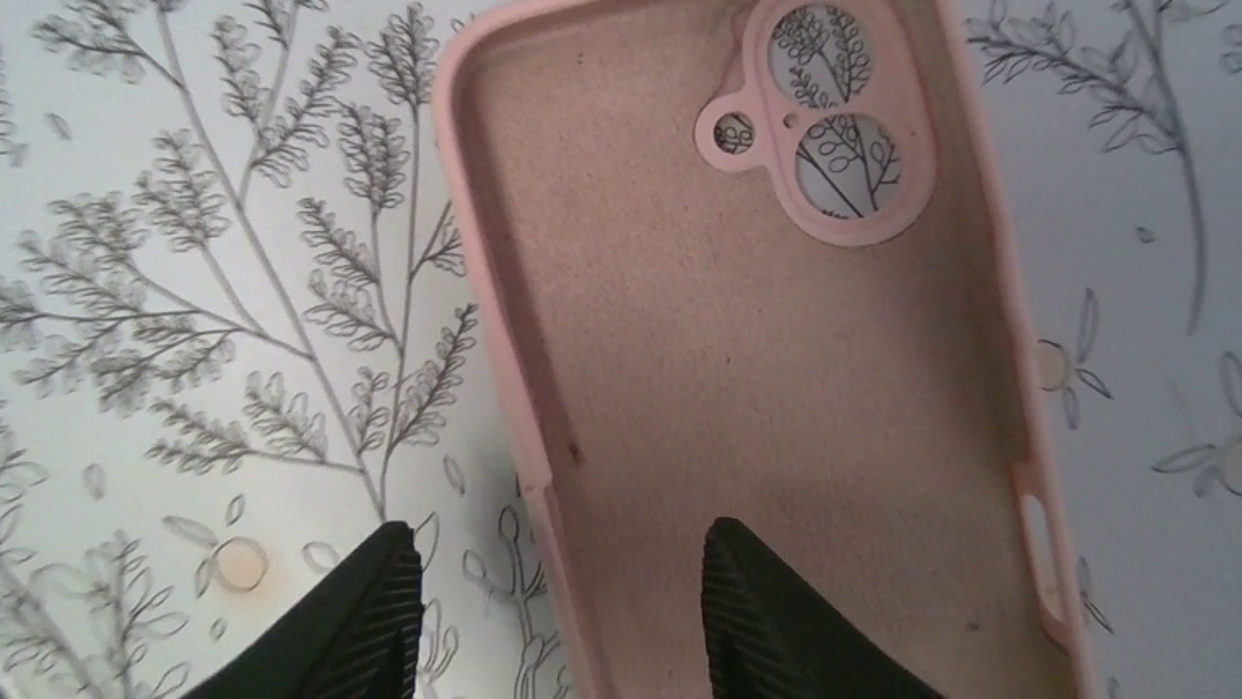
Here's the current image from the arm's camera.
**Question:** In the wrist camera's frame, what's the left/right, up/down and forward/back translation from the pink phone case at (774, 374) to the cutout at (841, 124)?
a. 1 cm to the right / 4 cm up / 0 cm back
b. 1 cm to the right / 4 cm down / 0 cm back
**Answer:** a

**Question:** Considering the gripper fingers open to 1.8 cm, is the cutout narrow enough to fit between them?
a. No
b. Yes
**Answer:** a

